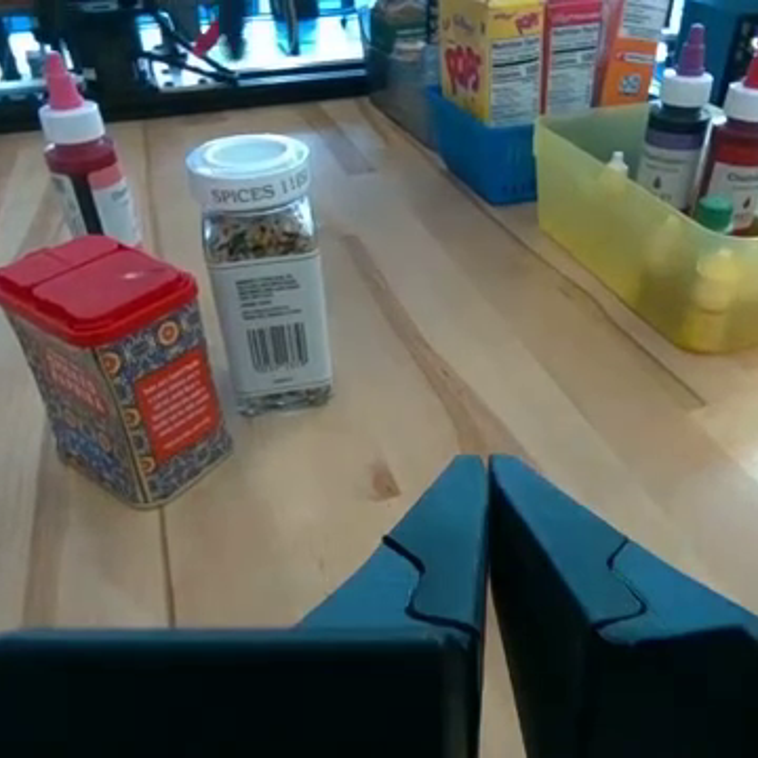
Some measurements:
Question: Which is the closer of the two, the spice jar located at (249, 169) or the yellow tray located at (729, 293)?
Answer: The spice jar

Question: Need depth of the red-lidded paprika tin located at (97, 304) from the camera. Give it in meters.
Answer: 0.216 meters

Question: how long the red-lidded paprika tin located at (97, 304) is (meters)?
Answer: 0.098 meters

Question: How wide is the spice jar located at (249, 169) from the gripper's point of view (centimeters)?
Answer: 4.1 centimeters

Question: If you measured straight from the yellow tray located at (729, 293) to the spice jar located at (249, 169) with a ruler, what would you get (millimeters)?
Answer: 213 millimeters

